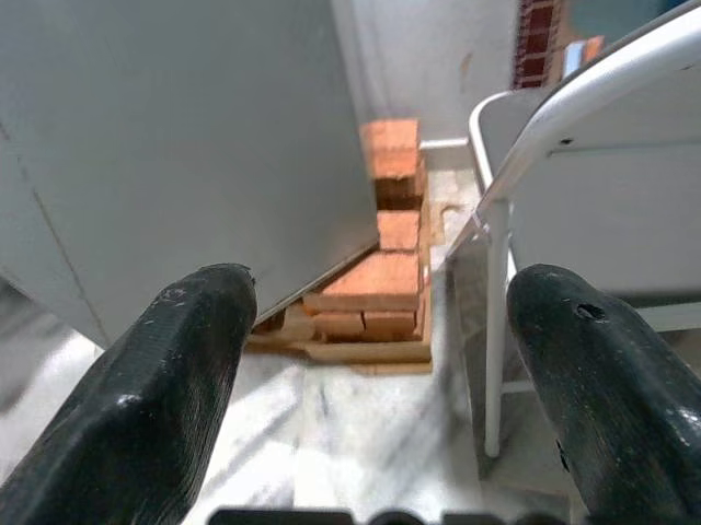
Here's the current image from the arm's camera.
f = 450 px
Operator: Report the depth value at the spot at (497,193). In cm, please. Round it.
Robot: ~40 centimetres
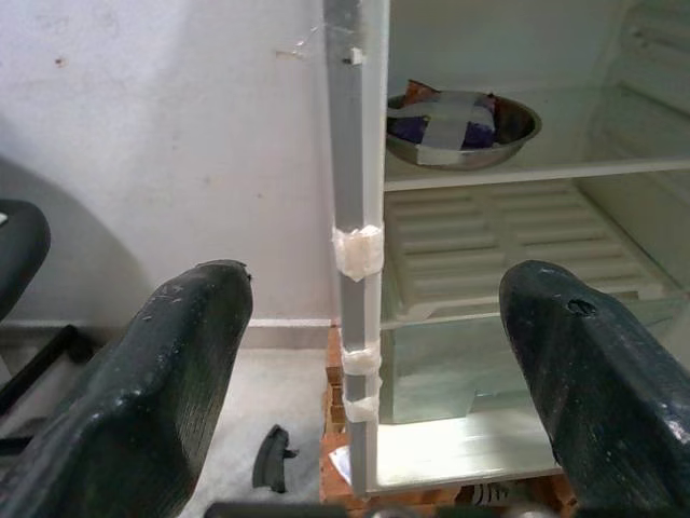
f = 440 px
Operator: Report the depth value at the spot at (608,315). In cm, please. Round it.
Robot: ~7 centimetres
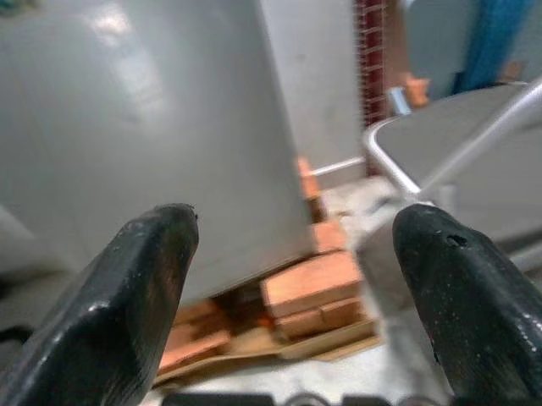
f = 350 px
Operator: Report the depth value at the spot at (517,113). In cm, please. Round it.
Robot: ~32 centimetres
